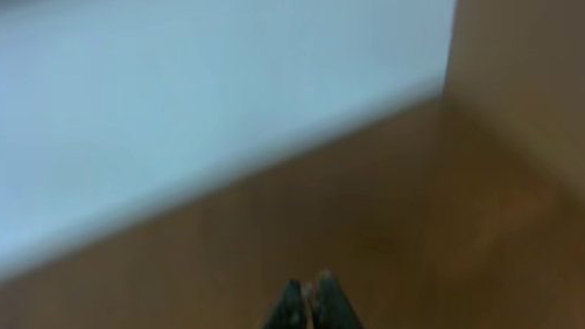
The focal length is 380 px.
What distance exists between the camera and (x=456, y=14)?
69.0 centimetres

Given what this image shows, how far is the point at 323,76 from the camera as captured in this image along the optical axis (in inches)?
26.14

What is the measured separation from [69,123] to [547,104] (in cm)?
72.0

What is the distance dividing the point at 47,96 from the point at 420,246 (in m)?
0.560

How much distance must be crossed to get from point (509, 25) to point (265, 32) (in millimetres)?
391

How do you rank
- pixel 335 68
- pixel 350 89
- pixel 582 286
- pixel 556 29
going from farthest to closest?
pixel 350 89
pixel 335 68
pixel 556 29
pixel 582 286

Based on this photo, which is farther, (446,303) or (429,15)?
(429,15)

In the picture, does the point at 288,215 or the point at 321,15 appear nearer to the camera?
the point at 321,15

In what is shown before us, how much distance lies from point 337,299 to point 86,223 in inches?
27.30

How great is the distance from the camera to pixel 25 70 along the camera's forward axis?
47.4 cm

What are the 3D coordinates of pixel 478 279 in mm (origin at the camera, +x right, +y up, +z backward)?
(260, -160, -517)

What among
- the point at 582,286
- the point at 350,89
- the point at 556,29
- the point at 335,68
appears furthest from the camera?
the point at 350,89

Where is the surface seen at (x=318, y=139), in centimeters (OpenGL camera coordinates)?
(5.2, 4.9, -73.8)

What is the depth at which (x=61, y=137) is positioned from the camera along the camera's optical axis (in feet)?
1.785

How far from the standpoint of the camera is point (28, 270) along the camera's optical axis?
0.636 meters

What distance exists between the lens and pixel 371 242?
579 millimetres

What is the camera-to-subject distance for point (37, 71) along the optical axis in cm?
48.0

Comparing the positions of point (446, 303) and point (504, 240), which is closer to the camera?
point (446, 303)

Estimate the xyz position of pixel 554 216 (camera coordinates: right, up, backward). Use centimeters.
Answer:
(39.9, -7.9, -56.2)

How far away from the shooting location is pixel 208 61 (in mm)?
560

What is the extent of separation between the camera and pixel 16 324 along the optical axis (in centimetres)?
57.5

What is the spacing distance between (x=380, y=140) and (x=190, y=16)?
0.395 meters

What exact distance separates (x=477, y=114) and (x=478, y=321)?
400 mm
